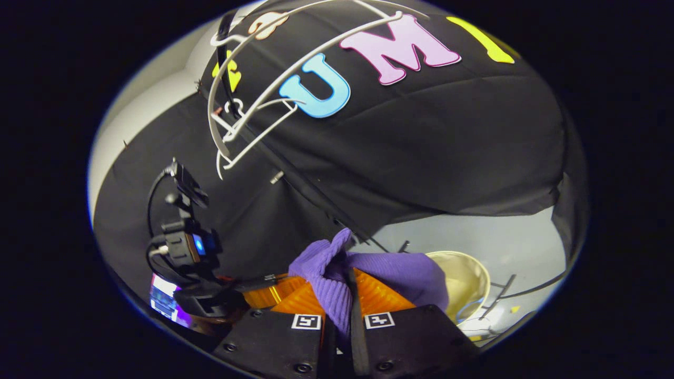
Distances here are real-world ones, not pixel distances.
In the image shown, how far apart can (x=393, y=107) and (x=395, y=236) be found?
0.883m

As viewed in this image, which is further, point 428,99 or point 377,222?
point 377,222

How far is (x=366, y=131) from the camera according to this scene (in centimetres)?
63.6

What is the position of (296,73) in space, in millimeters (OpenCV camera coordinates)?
(-169, -540, 486)

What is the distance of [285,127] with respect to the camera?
751 millimetres

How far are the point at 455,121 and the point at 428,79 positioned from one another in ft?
0.643

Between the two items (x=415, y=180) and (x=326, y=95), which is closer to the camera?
(x=326, y=95)

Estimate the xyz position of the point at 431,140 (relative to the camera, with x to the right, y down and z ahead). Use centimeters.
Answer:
(36.0, -23.4, 55.5)

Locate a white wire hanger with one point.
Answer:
(247, 121)

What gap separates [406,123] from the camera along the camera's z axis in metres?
0.542

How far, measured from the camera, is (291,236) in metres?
1.175

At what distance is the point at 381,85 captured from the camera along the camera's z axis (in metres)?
0.450

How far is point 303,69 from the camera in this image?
18.28 inches

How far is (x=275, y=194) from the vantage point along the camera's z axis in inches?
42.46

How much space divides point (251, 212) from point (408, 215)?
103.5cm

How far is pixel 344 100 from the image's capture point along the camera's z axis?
1.796 feet

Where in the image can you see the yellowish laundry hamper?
(468, 279)

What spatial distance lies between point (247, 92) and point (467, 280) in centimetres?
133.2

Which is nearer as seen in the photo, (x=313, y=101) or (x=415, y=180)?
(x=313, y=101)
